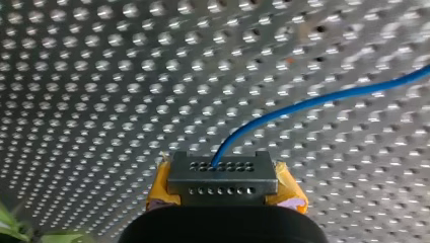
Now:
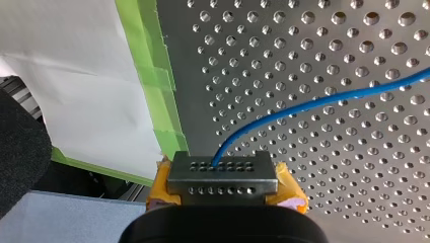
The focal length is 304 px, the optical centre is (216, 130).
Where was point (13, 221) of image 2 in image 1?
out of view
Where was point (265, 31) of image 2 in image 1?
out of view
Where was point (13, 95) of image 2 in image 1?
out of view
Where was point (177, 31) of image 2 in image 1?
out of view
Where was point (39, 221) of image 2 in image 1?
out of view
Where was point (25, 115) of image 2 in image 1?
out of view
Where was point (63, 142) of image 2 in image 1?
out of view
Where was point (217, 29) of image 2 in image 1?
out of view
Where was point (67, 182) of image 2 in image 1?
out of view
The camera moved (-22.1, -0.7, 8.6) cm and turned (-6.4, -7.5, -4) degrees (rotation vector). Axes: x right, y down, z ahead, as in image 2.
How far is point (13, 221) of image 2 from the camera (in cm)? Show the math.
In image 1: out of view, so can't triangulate
Estimated depth ≈ 59.0 cm
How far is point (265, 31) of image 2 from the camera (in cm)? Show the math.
In image 1: out of view, so can't triangulate
Estimated depth ≈ 23.5 cm
